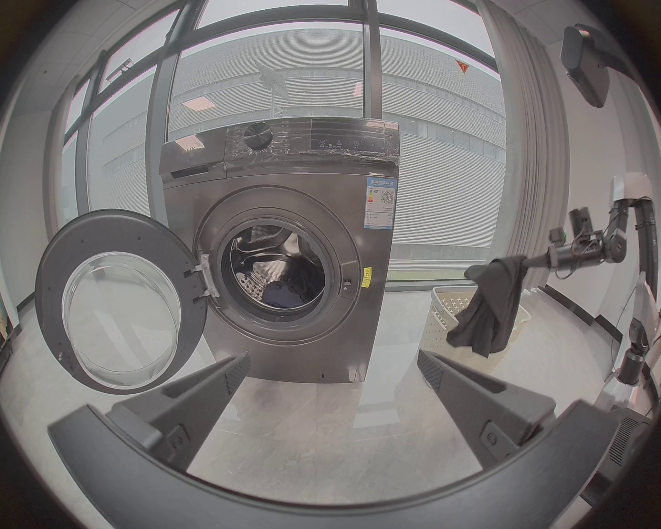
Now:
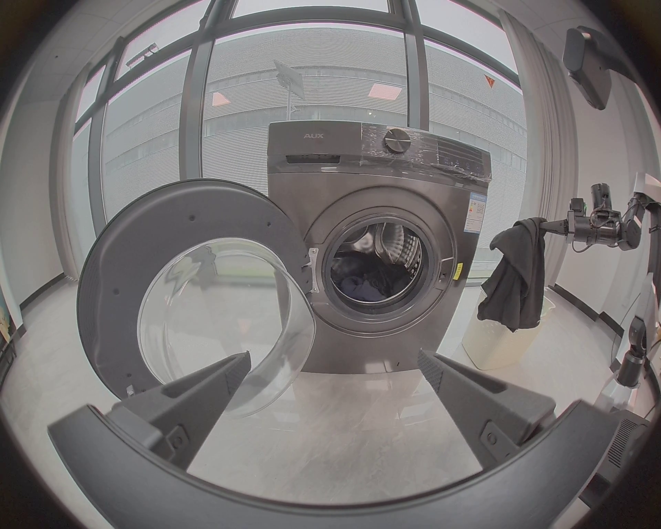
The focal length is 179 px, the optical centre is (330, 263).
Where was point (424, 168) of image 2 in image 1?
[294, 159]
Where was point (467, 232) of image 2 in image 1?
[369, 228]
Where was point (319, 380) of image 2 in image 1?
[246, 383]
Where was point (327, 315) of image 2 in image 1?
[237, 321]
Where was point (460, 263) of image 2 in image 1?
[367, 268]
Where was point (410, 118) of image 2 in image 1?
[365, 111]
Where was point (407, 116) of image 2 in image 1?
[361, 109]
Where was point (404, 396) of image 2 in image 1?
[328, 411]
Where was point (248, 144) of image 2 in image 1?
hidden
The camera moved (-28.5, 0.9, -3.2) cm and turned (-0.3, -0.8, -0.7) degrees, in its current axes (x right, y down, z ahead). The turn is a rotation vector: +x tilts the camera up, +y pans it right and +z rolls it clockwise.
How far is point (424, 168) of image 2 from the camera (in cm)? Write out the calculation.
Match in image 1: (294, 159)
Lens distortion: too large to triangulate
Depth ≈ 35.8 cm
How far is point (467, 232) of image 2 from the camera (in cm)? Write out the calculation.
Match in image 1: (369, 228)
Lens distortion: too large to triangulate
Depth ≈ 41.9 cm
